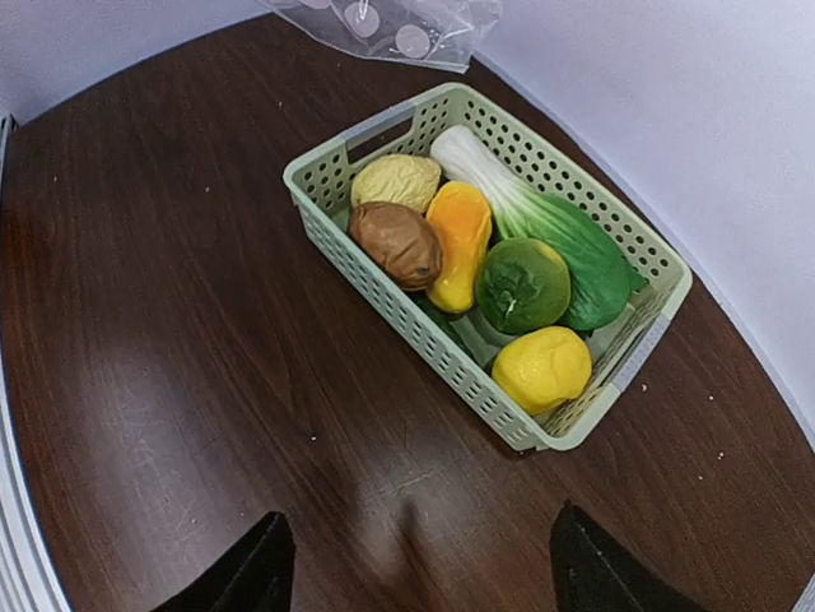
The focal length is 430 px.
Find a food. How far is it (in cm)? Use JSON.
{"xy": [510, 281], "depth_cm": 30.3}
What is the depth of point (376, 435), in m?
0.32
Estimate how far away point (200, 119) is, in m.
0.46
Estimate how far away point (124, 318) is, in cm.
33.9
